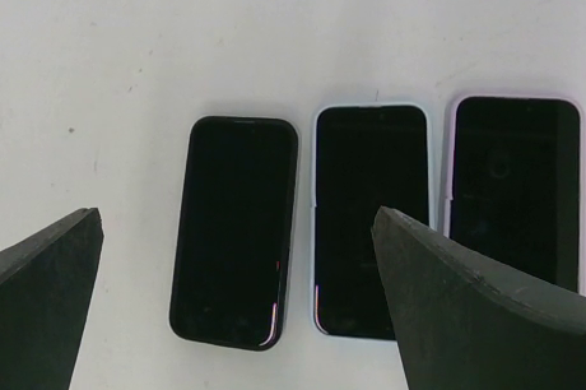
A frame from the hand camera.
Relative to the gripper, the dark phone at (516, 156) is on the right.
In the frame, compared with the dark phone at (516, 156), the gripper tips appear lower.
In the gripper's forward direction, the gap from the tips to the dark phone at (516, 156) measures 11.0 centimeters.
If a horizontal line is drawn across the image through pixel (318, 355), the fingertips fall above it.
